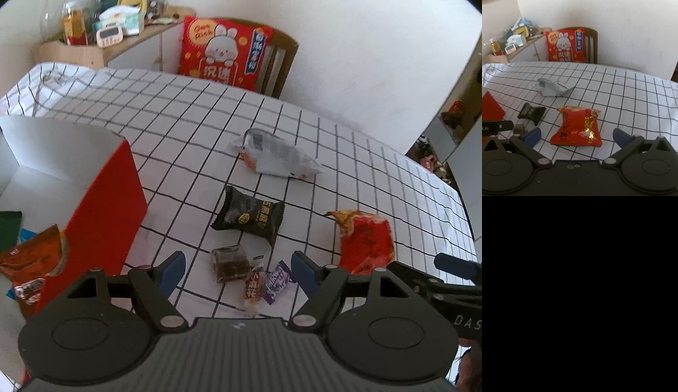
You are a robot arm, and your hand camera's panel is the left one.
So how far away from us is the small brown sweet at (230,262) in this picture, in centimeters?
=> 21.0 centimeters
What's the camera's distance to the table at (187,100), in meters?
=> 0.378 meters
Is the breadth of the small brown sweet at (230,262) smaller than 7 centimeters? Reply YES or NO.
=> YES
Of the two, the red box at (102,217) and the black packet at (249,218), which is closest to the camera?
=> the red box
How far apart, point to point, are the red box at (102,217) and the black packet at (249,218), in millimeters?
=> 143 millimeters
